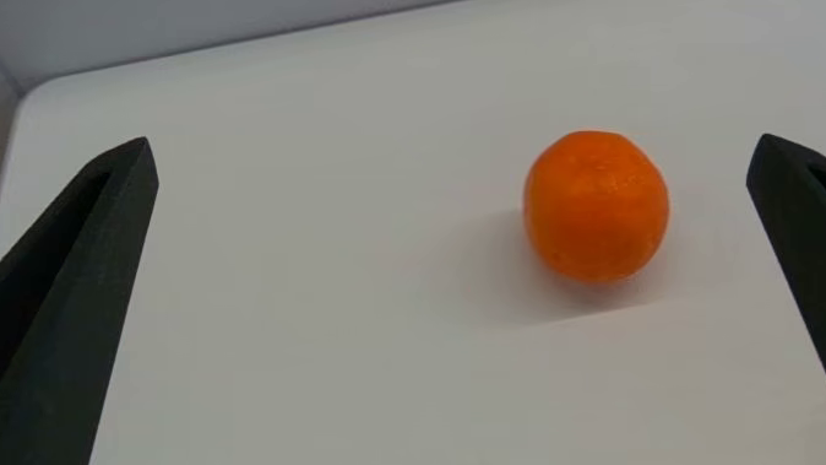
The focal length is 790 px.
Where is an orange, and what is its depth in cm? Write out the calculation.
Position in the image: (596, 198)
Edges: (596, 131), (596, 282)
Size in the image = 282 - 131 = 151 px
Physical size ≈ 7.5 cm
Depth = focal length · physical size / size in the image = 790 · 7.5 / 151 = 39.2 cm
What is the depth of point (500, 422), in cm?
38.6
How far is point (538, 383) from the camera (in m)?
0.395
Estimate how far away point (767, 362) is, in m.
0.386
